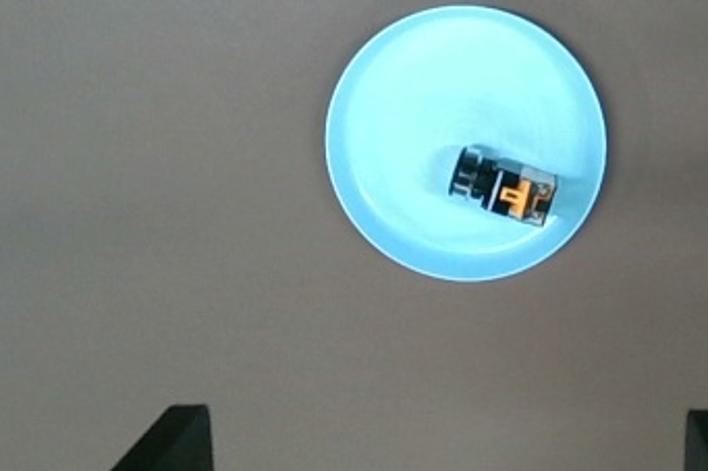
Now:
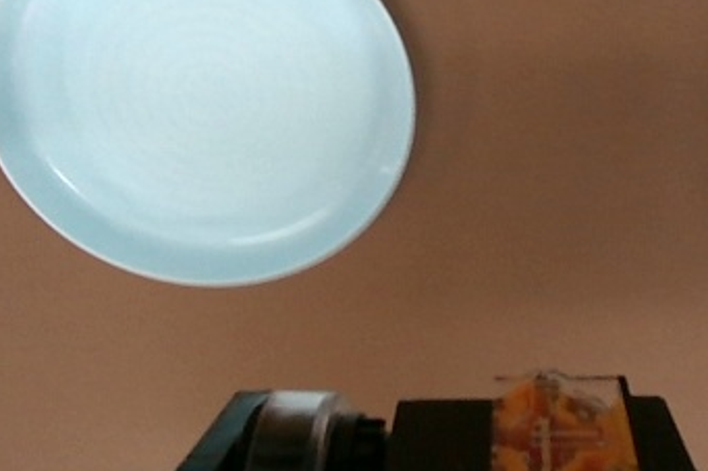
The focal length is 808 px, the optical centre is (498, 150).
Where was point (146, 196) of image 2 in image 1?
[429, 221]
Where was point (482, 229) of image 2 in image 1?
[674, 237]
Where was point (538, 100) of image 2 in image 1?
[705, 128]
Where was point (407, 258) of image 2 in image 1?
[618, 264]
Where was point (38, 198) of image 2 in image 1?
[362, 222]
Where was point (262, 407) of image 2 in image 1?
on the gripper
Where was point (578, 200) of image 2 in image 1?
out of view
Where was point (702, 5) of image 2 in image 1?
out of view
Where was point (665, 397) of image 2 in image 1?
out of view
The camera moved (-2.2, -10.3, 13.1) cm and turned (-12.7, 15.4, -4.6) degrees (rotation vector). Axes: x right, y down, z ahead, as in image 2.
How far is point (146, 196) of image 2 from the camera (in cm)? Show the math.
Match in image 1: (429, 221)
Lens distortion: small
With the camera's turn undone = (429, 221) rotated by (12.7, -15.4, 4.6) degrees = (199, 23)
Shift in y = 23 - 196 = -173 px
Pixels from centre = 23 - 150 = -127 px
Depth = (focal length × move down - pixels from centre × move ahead) / shift = (808 × (-10.3) - (-127) × 13.1) / (-173) = (-8322.4 - (-1663.7)) / (-173) = -6658.7 / (-173) = 38.5 cm
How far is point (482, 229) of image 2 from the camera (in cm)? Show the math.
Match in image 1: (674, 237)
Lens distortion: small
With the camera's turn undone = (674, 237) rotated by (12.7, -15.4, 4.6) degrees = (453, 61)
Shift in y = 61 - 229 = -168 px
Pixels from centre = 61 - 150 = -89 px
Depth = (focal length × move down - pixels from centre × move ahead) / shift = (808 × (-10.3) - (-89) × 13.1) / (-168) = (-8322.4 - (-1165.9)) / (-168) = -7156.5 / (-168) = 42.6 cm
